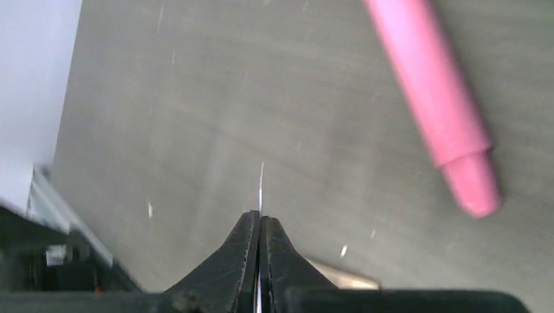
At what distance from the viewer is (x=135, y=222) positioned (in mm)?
517

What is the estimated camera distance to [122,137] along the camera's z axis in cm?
54.8

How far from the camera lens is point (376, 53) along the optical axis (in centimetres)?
30.9

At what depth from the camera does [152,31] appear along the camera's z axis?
0.512 m

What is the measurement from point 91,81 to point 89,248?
25.3 centimetres

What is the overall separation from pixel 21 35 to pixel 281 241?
28.54 inches

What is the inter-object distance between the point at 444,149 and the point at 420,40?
6.9 centimetres

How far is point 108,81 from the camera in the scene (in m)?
0.582

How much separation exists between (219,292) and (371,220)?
0.795ft

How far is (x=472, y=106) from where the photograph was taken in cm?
24.3

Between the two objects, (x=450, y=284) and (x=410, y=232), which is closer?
(x=450, y=284)

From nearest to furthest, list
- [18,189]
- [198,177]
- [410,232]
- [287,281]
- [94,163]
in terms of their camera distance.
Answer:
[287,281] → [410,232] → [198,177] → [94,163] → [18,189]

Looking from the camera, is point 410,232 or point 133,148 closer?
point 410,232

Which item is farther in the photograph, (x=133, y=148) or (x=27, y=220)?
(x=133, y=148)

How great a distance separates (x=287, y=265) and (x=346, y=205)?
0.231 meters

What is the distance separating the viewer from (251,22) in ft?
1.308

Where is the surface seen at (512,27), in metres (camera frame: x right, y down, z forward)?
(0.143, -0.078, 0.252)

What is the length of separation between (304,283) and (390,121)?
0.773 feet

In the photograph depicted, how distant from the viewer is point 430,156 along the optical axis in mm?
278

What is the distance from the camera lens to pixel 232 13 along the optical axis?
1.368ft

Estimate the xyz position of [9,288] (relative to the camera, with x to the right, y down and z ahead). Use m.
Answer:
(-0.318, 0.157, 0.460)

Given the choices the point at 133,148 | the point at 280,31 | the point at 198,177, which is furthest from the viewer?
the point at 133,148

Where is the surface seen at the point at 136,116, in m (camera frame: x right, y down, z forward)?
(-0.184, -0.052, 0.527)
